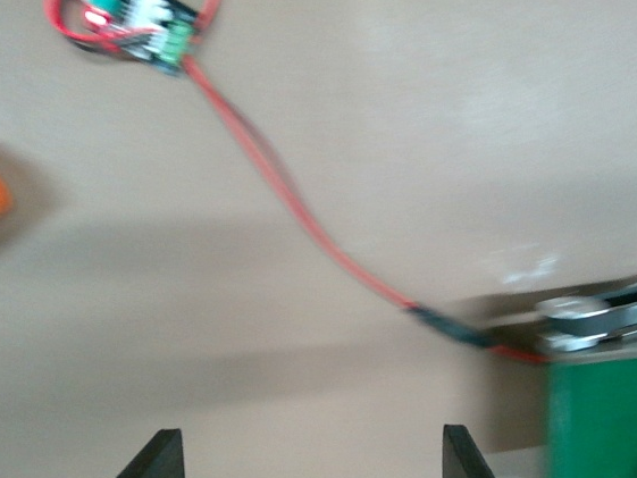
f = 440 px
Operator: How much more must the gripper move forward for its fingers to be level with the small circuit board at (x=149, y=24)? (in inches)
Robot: Approx. 2.8 inches
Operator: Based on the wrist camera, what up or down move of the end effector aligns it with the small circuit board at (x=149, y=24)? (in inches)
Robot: 7.1 inches up
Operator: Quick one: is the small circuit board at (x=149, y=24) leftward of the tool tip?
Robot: Yes
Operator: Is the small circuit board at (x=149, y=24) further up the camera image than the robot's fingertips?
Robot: Yes
